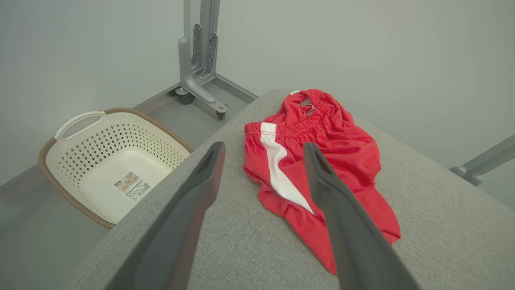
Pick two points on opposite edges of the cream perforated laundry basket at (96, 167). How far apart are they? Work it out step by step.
Physical span ≈ 25.8 cm
Opposite edges: (64, 198), (149, 118)
Span in pixels = √((149 - 64)² + (198 - 118)²) = 117 px
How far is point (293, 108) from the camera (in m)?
0.31
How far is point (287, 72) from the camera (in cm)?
69.4
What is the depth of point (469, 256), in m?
0.23
